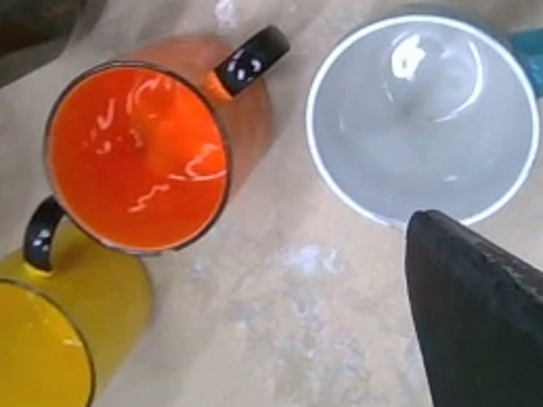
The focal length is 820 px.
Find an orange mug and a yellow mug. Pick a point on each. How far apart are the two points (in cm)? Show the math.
Orange mug: at (162, 129), depth ~ 43.6 cm
Yellow mug: at (36, 336), depth ~ 42.0 cm
Offset in the image plane ~ 12.4 cm
Depth offset = 43.6 - 42.0 = 1.6 cm
Distance = sqrt(offset in the image plane**2 + depth offset**2) = sqrt(12.4**2 + 1.6**2) = 12.5 cm
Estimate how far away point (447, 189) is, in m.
0.324
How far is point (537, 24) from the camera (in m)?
0.371
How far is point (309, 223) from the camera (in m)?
0.428
